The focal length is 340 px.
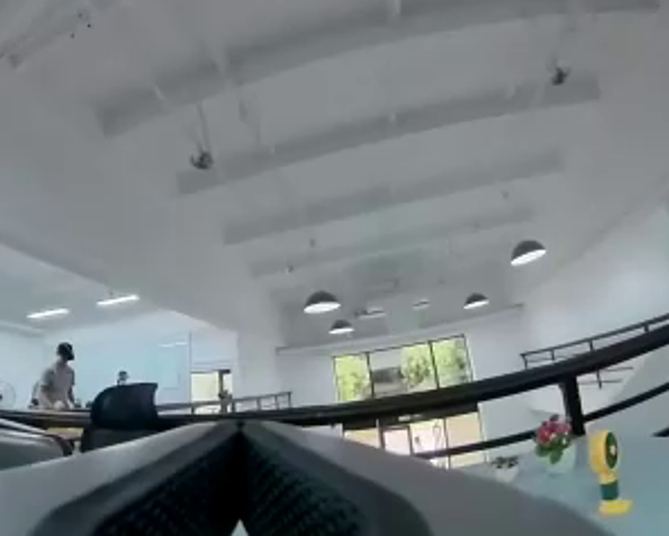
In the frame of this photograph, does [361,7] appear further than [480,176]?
No

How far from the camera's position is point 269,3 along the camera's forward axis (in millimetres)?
2071

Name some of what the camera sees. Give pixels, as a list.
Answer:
- fan (604, 471)

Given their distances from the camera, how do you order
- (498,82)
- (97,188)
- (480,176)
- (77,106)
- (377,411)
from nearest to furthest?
(377,411) < (77,106) < (97,188) < (498,82) < (480,176)

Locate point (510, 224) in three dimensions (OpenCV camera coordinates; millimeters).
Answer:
(3229, -764, 6143)

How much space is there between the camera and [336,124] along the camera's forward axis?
3.67m

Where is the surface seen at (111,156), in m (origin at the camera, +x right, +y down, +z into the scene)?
(-2.173, -1.122, 2.787)

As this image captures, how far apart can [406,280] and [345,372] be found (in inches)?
90.91

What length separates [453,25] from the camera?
2463mm

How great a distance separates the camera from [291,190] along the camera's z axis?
4.61 meters

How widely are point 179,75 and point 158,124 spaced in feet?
2.03

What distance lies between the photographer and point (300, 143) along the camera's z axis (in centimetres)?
383.0

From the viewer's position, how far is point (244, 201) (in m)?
4.55

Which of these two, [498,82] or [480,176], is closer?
[498,82]

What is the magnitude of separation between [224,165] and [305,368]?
14.699 ft

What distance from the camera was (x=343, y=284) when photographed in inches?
277.37

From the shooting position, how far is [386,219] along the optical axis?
5646 mm

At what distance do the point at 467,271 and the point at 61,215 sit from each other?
7.74m
